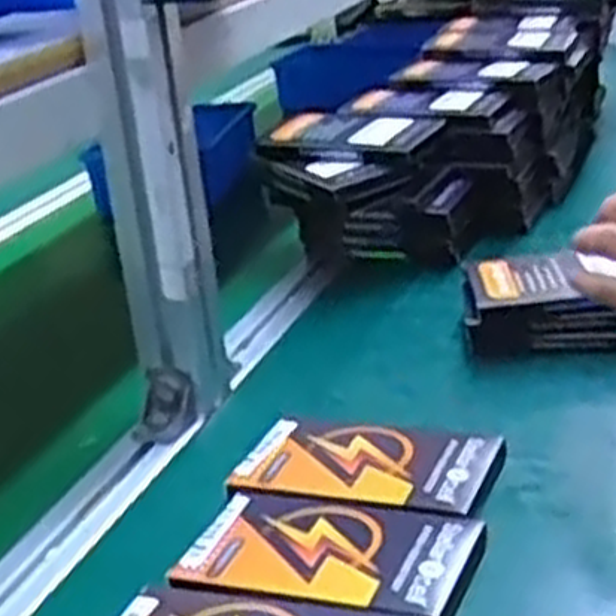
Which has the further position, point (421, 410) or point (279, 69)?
point (279, 69)

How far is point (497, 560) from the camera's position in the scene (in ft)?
1.791

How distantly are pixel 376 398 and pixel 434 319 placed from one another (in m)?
0.118

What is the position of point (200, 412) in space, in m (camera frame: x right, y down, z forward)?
(-0.065, 0.064, 0.712)

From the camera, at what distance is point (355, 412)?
705mm

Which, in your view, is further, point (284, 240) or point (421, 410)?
point (284, 240)

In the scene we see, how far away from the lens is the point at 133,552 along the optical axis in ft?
2.005

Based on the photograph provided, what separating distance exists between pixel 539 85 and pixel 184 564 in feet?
1.846

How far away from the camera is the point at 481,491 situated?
58.9 centimetres

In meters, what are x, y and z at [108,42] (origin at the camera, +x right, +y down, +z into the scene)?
(-0.106, -0.142, 0.630)

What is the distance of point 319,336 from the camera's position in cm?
80.2

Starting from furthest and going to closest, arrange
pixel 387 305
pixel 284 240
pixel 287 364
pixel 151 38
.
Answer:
pixel 284 240 → pixel 387 305 → pixel 287 364 → pixel 151 38

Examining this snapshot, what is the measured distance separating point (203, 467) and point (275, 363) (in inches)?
4.29

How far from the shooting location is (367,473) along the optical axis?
1.984 feet

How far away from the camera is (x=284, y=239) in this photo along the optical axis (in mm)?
998

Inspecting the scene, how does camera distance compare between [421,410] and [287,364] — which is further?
[287,364]

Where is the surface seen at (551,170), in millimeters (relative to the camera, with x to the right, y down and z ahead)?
(213, -120, 996)

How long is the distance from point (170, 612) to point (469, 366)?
0.939 feet

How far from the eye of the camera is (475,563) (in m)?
0.535

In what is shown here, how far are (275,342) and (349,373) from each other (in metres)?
0.069

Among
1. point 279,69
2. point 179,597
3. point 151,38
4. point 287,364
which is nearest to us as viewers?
point 179,597

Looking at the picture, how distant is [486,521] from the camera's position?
22.40 inches

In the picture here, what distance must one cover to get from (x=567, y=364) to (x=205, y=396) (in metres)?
0.231
